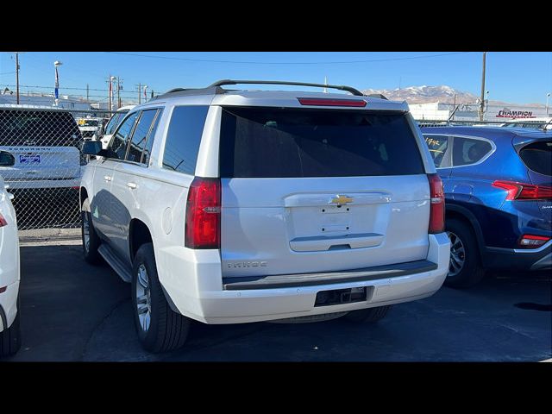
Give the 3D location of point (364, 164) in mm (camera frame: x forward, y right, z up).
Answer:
(3666, 627, 303)

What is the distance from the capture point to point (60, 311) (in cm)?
499

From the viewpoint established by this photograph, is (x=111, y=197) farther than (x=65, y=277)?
No

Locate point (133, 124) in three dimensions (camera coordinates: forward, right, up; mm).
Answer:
(5066, -1399, 807)

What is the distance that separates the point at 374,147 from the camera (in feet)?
12.4

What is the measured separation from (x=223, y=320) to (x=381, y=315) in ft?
6.28

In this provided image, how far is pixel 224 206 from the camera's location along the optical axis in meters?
3.21

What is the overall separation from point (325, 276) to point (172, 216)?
1.10 metres

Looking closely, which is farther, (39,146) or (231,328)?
(39,146)

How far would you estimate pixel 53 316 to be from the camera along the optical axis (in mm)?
4848

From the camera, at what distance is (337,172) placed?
3539mm

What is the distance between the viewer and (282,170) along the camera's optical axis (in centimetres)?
340

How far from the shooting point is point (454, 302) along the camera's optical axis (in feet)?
18.3

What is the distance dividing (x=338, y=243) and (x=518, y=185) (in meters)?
2.87

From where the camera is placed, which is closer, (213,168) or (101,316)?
(213,168)

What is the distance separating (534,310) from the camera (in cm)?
536

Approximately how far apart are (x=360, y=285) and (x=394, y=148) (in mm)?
1077

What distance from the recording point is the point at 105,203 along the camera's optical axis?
5.40m

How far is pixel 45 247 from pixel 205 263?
207 inches

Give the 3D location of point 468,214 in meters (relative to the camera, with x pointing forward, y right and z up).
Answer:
(5.84, 2.18, -0.08)

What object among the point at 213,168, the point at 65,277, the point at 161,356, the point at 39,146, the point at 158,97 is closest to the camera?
the point at 213,168

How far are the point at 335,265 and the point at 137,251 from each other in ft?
5.55

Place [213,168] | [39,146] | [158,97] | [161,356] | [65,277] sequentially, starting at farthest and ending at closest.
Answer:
[39,146] → [65,277] → [158,97] → [161,356] → [213,168]
